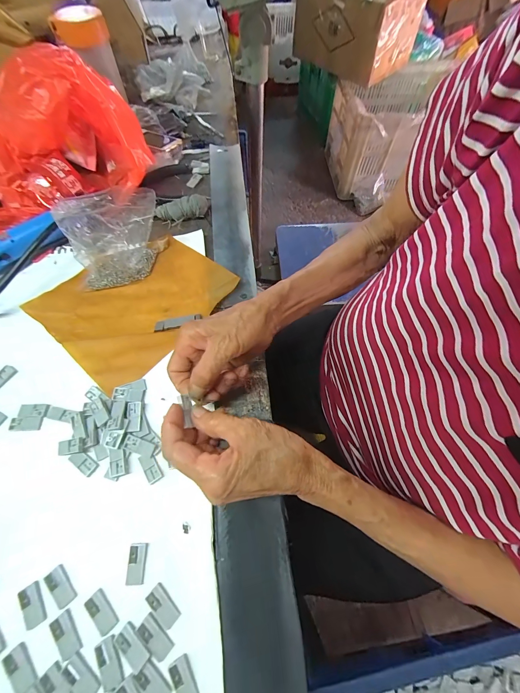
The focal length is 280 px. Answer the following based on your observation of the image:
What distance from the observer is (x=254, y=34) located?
50.8 centimetres

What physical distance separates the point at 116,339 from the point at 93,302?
0.228ft

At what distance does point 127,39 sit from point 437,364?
82.6cm

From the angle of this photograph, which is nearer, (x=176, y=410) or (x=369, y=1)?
(x=176, y=410)

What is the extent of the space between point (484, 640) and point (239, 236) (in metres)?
0.539

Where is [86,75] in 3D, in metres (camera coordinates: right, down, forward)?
(-0.215, -0.337, 0.346)

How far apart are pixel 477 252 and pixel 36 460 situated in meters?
0.396

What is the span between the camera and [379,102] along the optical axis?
4.801 ft

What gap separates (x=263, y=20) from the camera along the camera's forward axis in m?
0.496

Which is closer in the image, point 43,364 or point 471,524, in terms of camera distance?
point 471,524

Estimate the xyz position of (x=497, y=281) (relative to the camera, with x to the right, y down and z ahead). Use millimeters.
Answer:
(134, -37, 157)

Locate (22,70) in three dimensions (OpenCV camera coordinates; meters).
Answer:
(-0.300, -0.349, 0.352)

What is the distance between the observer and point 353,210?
1435mm

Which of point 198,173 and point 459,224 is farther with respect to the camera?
point 198,173

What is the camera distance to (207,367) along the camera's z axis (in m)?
0.229

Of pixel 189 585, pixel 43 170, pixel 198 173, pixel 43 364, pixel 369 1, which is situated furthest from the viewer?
pixel 369 1

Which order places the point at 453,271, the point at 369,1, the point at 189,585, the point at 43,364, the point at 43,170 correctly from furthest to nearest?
the point at 369,1
the point at 43,170
the point at 43,364
the point at 189,585
the point at 453,271

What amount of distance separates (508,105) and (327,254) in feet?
0.587

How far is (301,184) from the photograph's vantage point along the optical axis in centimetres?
147.6

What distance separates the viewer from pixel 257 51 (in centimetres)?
53.0

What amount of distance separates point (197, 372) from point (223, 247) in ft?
0.732

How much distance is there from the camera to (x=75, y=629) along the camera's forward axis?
21.1cm

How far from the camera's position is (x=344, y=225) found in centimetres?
118.7
